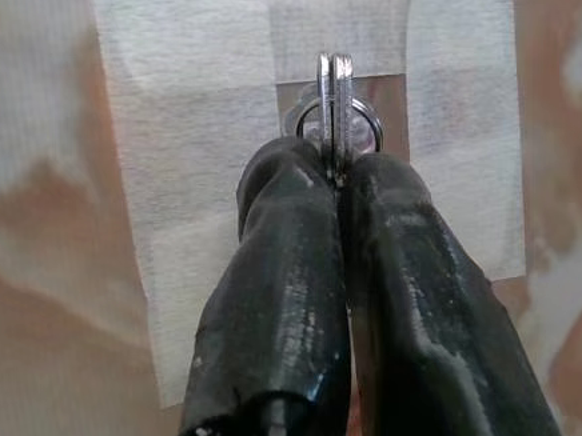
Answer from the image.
From where the picture was taken, the surface at (138,191) is about eleven centimetres away.
Of the surface at (70,60) and the surface at (555,379), nearest the camera position is the surface at (70,60).
From where the picture was taken, the surface at (474,19) is about thirteen centimetres away.
In camera coordinates, the surface at (323,44) has a depth of eleven centimetres.
From the surface at (555,379) to the surface at (228,192) it is twelve centimetres.
The distance between the lens and the surface at (228,192) is eleven centimetres.
Measured from the camera, the surface at (198,108) is eleven centimetres away.
